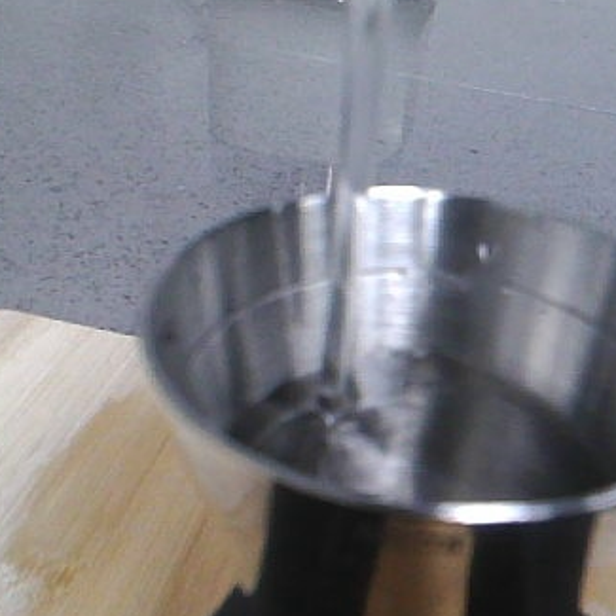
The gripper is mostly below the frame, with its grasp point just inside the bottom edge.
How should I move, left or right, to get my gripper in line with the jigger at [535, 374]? Right.
